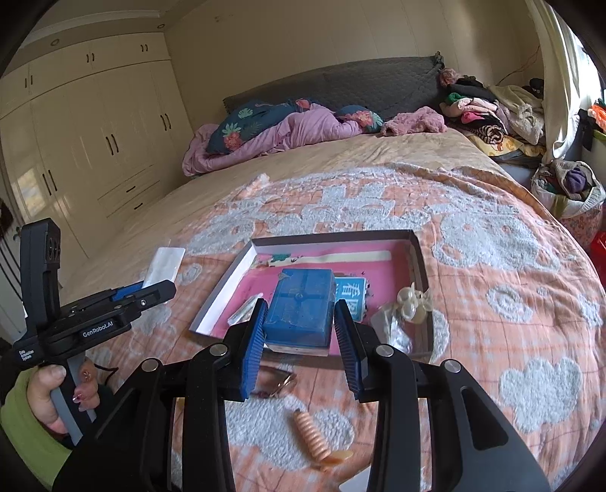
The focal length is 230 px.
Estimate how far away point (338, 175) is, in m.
0.734
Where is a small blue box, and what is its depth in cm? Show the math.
Pixel: (303, 307)
Opposite edges: (269, 307), (332, 314)
Span in pixels = √((332 - 269)² + (314 - 307)²) = 63 px
True span ≈ 3.1 cm
Depth = focal length × true span / span in pixels = 230 × 3.1 / 63 = 11.3 cm
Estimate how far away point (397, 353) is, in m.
0.073
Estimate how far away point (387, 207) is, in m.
0.500
